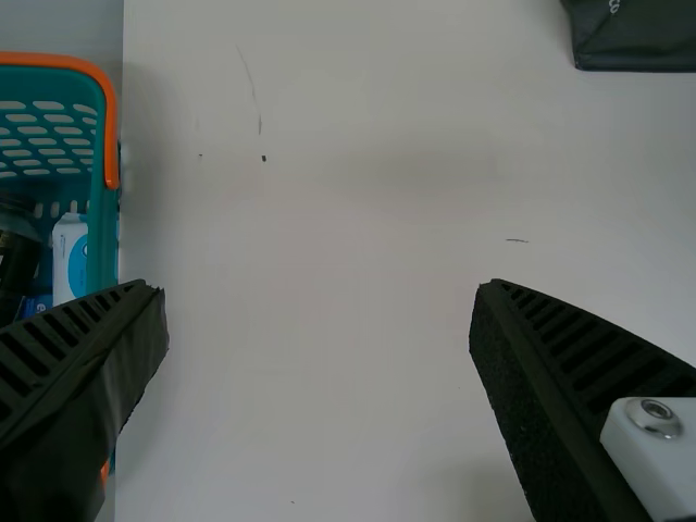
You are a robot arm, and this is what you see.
Depth check: which is nearer the camera, pixel column 20, row 121 or the teal basket located at column 104, row 244? The teal basket located at column 104, row 244.
How far is pixel column 146, row 104 from the teal basket located at column 104, row 244? ~0.158 meters.
How far is pixel column 35, row 82 to pixel column 570, row 296? ~0.521 meters.
what's the real distance pixel column 584, row 109 to pixel column 161, row 464 ~0.541 meters.
